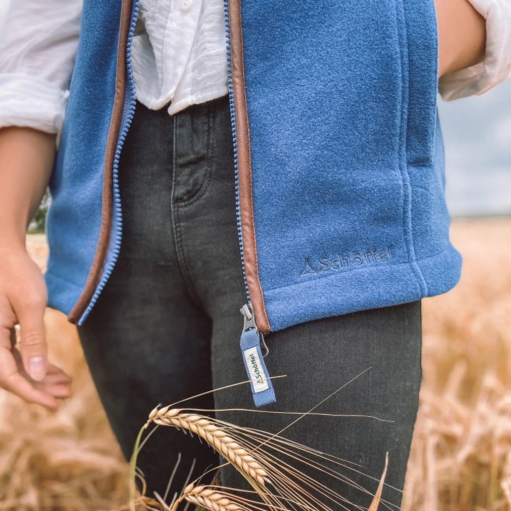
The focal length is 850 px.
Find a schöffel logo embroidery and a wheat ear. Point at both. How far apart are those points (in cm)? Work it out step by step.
Schöffel logo embroidery: pixel (347, 260), depth ~ 73.4 cm
Wheat ear: pixel (212, 440), depth ~ 69.1 cm
Difference in the image plane ~ 18.5 cm
Depth difference = 73.4 - 69.1 = 4.3 cm
Distance = sqrt(difference in the image plane**2 + depth difference**2) = sqrt(18.5**2 + 4.3**2) = 19.0 cm
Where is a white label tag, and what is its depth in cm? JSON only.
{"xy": [255, 370], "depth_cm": 73.5}
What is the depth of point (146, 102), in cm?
81.5
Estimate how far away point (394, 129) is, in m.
0.724
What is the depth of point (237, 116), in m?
0.745
